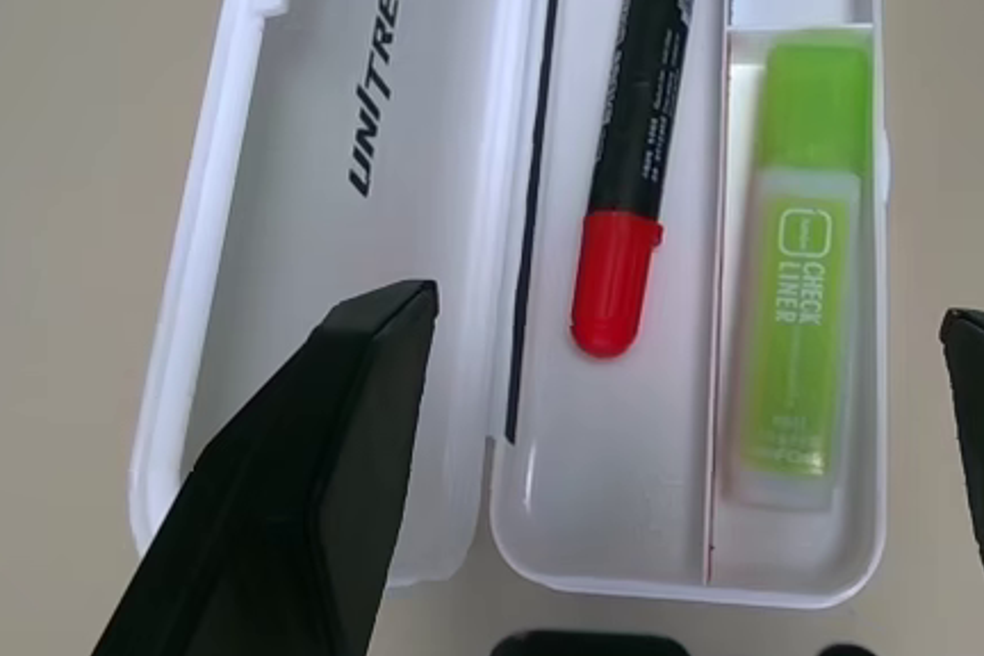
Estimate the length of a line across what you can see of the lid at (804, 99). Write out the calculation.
Actual span ~ 2.6 cm
Edge pixels: (762, 97), (871, 104)
Span in pixels = sqrt((871 - 762)**2 + (104 - 97)**2) = 109 px
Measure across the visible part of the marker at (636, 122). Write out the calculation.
Actual span ~ 1.7 cm
Edge pixels: (603, 118), (671, 127)
Span in pixels = sqrt((671 - 603)**2 + (127 - 118)**2) = 69 px
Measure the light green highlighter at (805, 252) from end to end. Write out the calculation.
Actual span ~ 11.6 cm
Edge pixels: (781, 507), (827, 33)
Span in pixels = sqrt((827 - 781)**2 + (507 - 33)**2) = 476 px
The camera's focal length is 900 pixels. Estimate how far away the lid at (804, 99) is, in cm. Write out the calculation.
Distance = focal length * actual span / span in pixels = 900 * 2.6 / 109 = 21.5 cm
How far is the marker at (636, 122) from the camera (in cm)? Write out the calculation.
Distance = focal length * actual span / span in pixels = 900 * 1.7 / 69 = 22.2 cm
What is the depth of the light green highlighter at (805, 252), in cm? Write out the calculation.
Distance = focal length * actual span / span in pixels = 900 * 11.6 / 476 = 21.9 cm
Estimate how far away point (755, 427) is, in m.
0.197
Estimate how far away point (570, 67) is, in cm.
23.3
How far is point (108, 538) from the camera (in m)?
0.220
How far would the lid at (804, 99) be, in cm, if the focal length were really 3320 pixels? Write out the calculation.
Distance = focal length * actual span / span in pixels = 3320 * 2.6 / 109 = 79.2 cm
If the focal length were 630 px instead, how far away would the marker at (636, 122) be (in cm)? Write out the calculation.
Distance = focal length * actual span / span in pixels = 630 * 1.7 / 69 = 15.5 cm
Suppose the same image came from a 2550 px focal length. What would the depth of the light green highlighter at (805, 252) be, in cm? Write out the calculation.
Distance = focal length * actual span / span in pixels = 2550 * 11.6 / 476 = 62.1 cm
